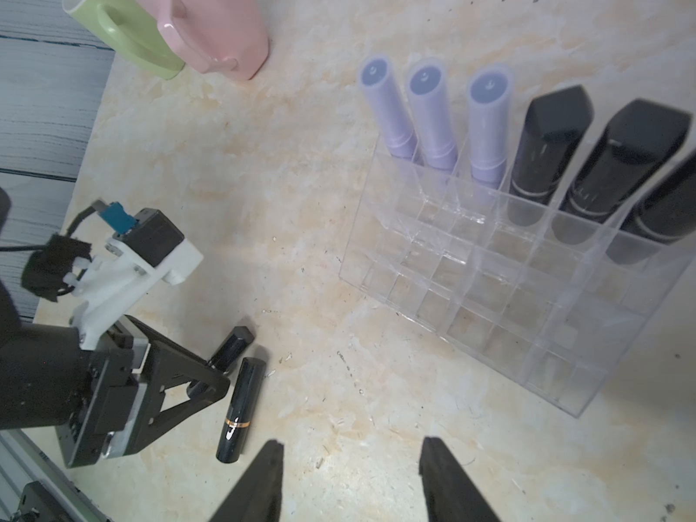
The left/right displacement of the organizer at x=527, y=299 relative to the tool tip is 107 mm to the right.
For the jaws to reach the pink mug at x=214, y=33, they need to travel 125 mm to the left, 154 mm up and 262 mm forward.
Only counting the approach direction, the organizer at x=527, y=299 is forward of the fingertip plane by 94 mm.
